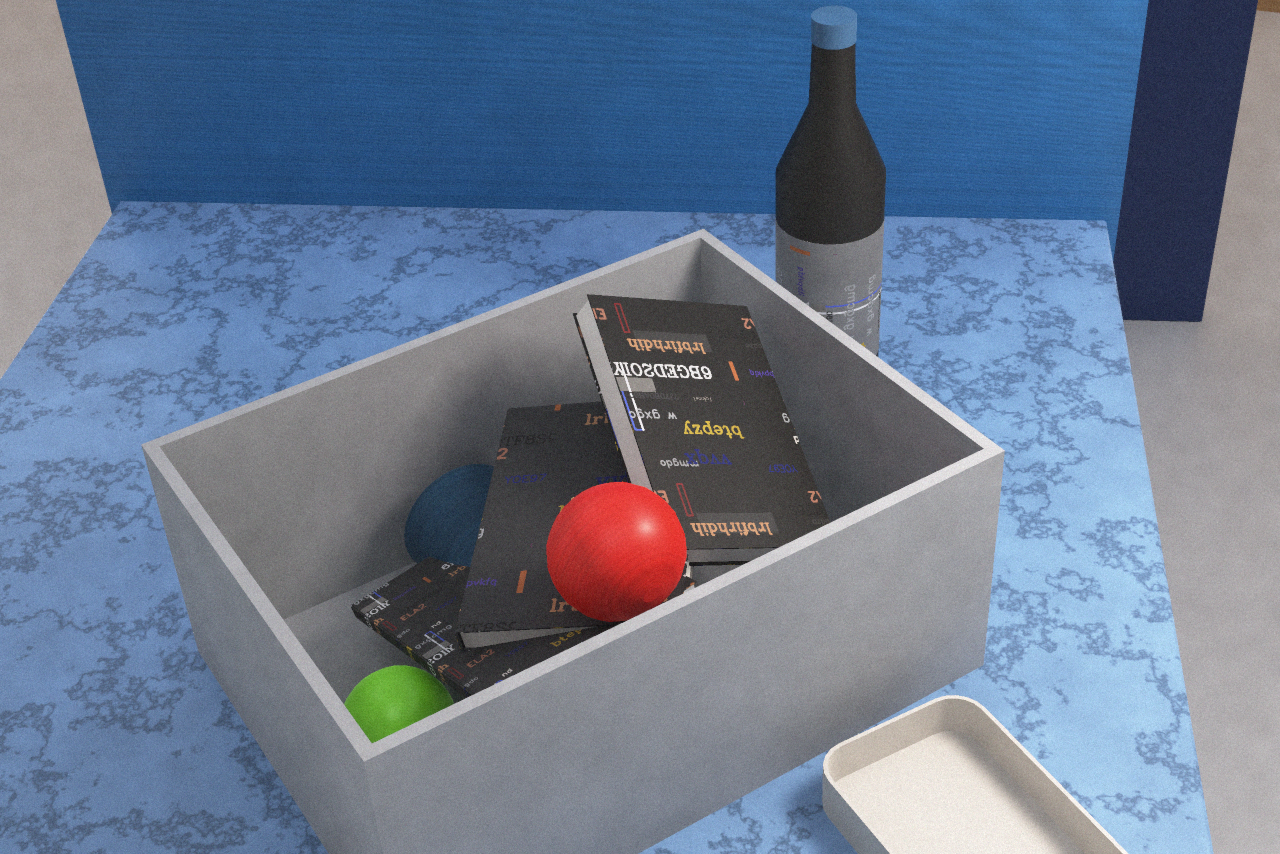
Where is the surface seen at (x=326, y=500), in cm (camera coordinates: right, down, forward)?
(-20.0, 4.7, 113.4)

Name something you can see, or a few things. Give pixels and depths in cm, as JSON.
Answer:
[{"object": "book", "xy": [701, 423], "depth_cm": 106.8}]

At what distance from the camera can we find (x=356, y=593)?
3.877 feet

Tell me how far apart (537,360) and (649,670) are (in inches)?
12.17

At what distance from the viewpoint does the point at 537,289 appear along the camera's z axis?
57.84 inches

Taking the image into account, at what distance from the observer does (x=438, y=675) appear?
1016 mm

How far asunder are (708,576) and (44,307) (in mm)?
2135

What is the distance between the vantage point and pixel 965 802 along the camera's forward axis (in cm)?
101.8

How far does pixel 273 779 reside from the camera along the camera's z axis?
1060mm

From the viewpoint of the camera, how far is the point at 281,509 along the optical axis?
1118 mm

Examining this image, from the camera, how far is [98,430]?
1.343 metres

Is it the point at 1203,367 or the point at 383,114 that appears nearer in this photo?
the point at 383,114

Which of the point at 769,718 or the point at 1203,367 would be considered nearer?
the point at 769,718

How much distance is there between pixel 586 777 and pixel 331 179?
0.792 m

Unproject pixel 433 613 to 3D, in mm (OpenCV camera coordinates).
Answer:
(-124, 112, 1068)

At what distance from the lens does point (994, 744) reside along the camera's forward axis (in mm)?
1037

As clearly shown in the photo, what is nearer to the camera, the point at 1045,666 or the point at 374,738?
the point at 374,738

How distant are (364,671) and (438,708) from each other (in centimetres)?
11.7
